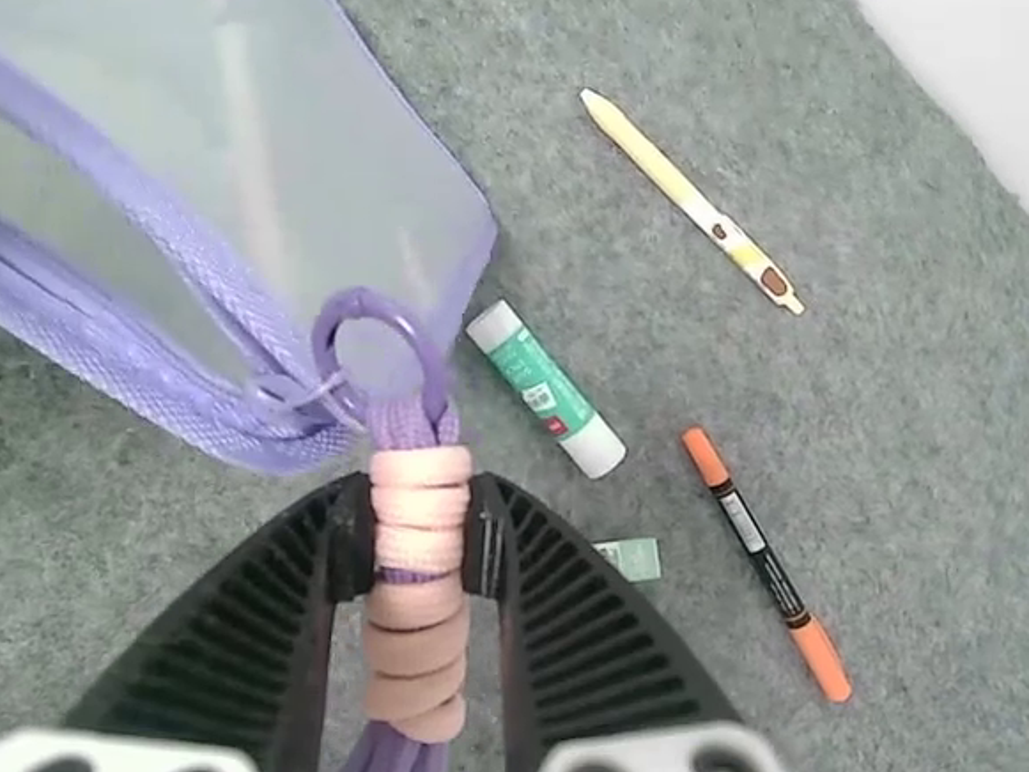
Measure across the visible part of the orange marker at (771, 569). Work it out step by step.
Real size ~ 13.6 cm
Edges: (692, 427), (844, 699)
Size in the image = sqrt((844 - 692)**2 + (699 - 427)**2) = 312 px
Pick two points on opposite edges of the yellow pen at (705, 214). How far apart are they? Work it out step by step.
Real size ~ 14.5 cm
Edges: (581, 91), (802, 310)
Size in the image = sqrt((802 - 581)**2 + (310 - 91)**2) = 311 px
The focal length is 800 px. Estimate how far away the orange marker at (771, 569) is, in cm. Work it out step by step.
Depth = focal length * real size / size in the image = 800 * 13.6 / 312 = 34.9 cm
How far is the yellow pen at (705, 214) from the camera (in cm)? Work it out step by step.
Depth = focal length * real size / size in the image = 800 * 14.5 / 311 = 37.3 cm
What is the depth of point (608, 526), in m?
0.333
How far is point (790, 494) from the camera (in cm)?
36.4
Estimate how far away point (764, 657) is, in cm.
34.8
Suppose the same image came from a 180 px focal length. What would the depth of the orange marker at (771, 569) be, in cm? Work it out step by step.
Depth = focal length * real size / size in the image = 180 * 13.6 / 312 = 7.8 cm
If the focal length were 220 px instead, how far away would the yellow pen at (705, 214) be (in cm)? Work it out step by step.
Depth = focal length * real size / size in the image = 220 * 14.5 / 311 = 10.3 cm
